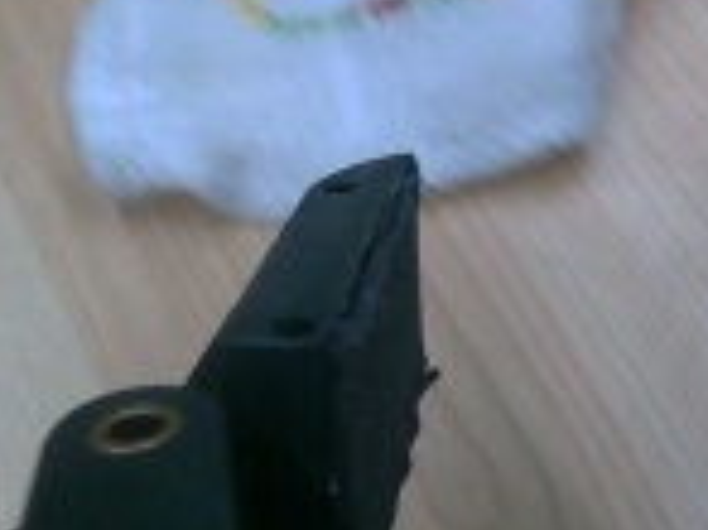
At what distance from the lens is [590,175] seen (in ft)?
0.535

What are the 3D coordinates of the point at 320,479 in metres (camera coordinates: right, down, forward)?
(-0.002, 0.014, 0.074)

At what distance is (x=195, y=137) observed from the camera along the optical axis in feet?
0.553

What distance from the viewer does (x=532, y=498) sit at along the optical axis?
0.144m

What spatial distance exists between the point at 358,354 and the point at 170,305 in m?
0.087

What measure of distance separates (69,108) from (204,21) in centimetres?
2.5

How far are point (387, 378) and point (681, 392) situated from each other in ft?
0.248

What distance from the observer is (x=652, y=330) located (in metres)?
0.152

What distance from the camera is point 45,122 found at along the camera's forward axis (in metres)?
0.172

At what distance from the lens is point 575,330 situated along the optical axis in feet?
0.502

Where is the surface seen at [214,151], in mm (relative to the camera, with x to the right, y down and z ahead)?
(-21, -18, 167)

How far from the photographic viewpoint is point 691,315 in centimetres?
15.2

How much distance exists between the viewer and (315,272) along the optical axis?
0.082m

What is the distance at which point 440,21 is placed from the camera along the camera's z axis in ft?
0.542

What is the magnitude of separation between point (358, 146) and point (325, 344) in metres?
0.095

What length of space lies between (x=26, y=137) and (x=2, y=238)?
0.056 feet

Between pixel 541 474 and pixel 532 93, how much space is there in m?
0.058

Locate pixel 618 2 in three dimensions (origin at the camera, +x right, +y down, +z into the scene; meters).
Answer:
(0.047, -0.046, 0.177)
